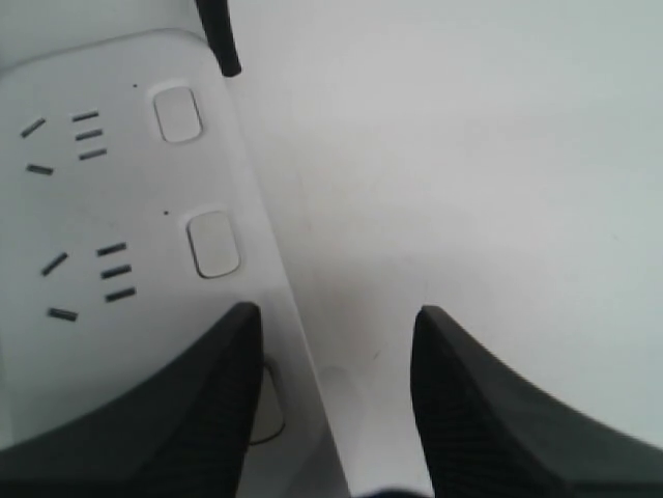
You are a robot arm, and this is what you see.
**What vertical jog, in the end effector's frame, puts the fingertips in line with the half-hidden switch seen at (x=269, y=410)?**
Around 0.2 inches down, I think.

**Operator question: is the half-hidden switch seen at (x=269, y=410) on the right of the gripper?**
no

**how much the gripper must go left-right, up-down and front-back for touching the strip seen at (x=124, y=208)?**
2.1 inches to the left, 1.3 inches up and 0.8 inches forward.

